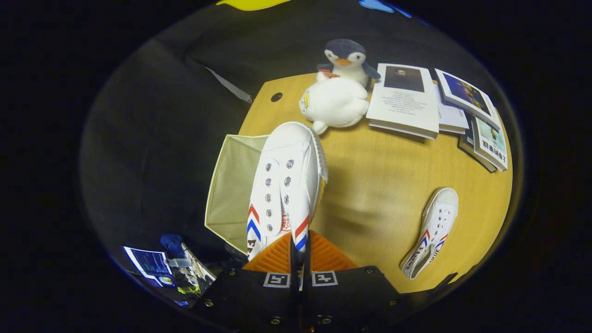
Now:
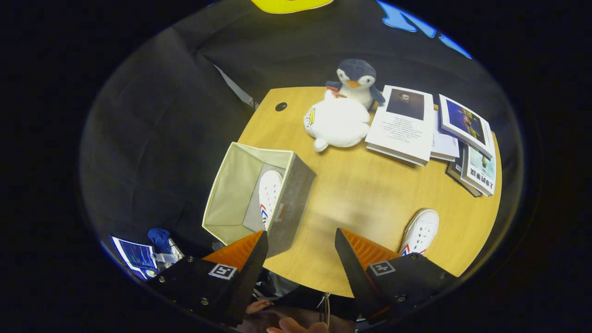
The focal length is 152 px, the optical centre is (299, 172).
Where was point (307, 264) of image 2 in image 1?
hidden
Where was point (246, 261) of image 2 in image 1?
on the gripper
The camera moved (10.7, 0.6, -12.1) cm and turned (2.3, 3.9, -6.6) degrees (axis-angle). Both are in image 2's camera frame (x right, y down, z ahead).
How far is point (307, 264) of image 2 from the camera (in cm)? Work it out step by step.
Same point in image 1: hidden, so can't triangulate
Estimated depth ≈ 34.6 cm
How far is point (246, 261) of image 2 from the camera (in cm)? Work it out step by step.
Same point in image 1: it moves with the camera, so can't triangulate
Estimated depth ≈ 8.6 cm
